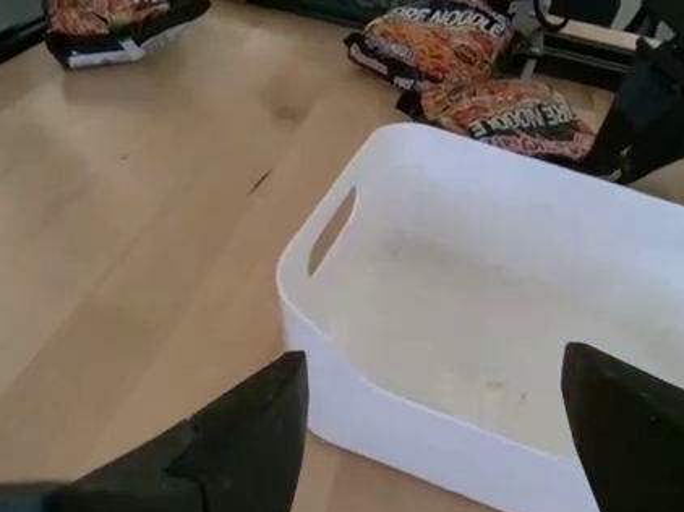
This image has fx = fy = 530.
- L/R of the white rectangular plastic tray at (503, 258) w.r.t. gripper: right
- L/R of the black Maruchan packet at (104, 31) w.r.t. gripper: left
- the white rectangular plastic tray at (503, 258) forward offset from the fingertips along the gripper's axis: 0.19 meters
- the black Maruchan packet at (104, 31) depth along approach from fingertips: 0.33 meters
- Hand cam up/down from the gripper axis for the black Maruchan packet at (104, 31): up
